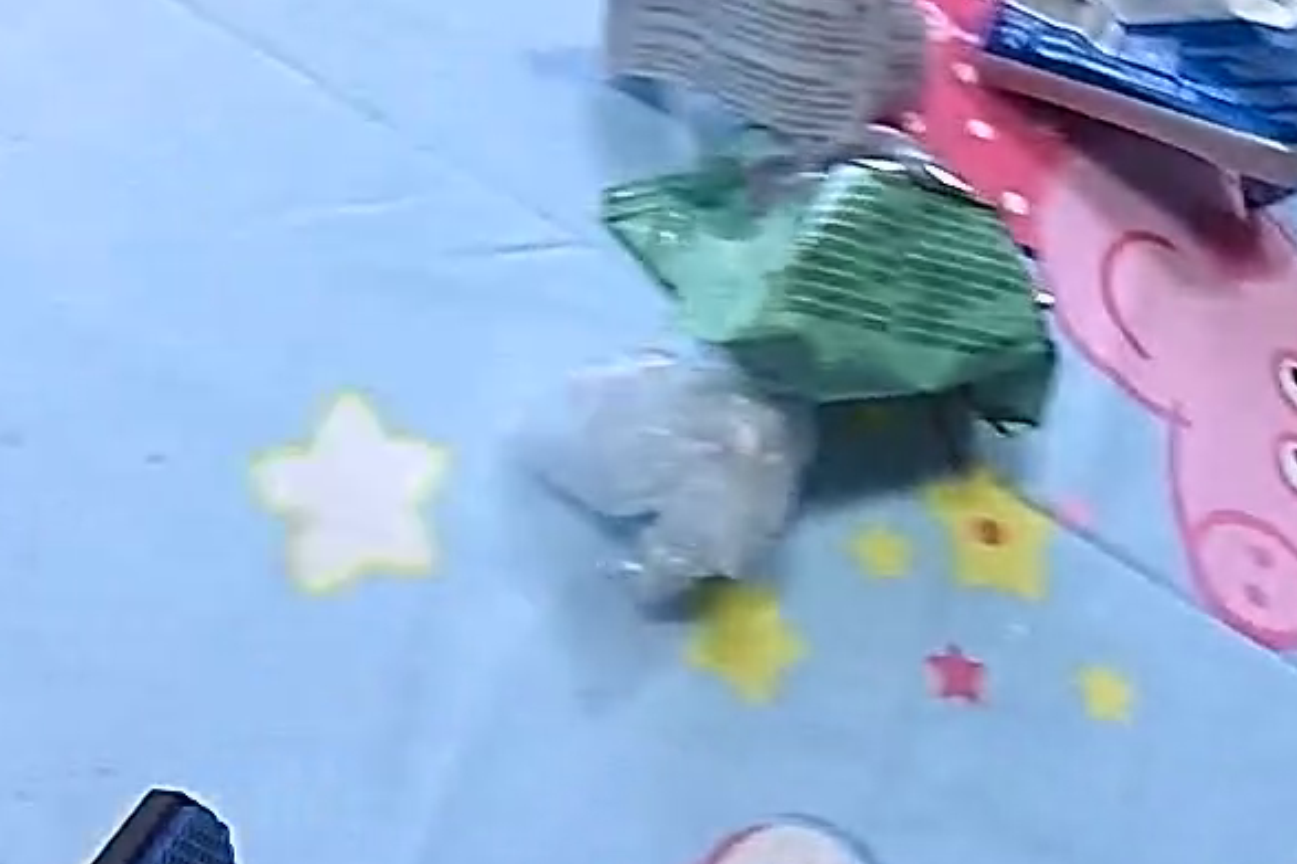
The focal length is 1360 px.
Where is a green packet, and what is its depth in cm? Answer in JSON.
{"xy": [876, 275], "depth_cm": 25.1}
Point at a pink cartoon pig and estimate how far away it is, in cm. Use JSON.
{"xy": [1207, 314], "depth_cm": 36.5}
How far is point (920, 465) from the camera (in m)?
0.298
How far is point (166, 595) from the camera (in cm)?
21.6
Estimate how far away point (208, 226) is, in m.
0.253
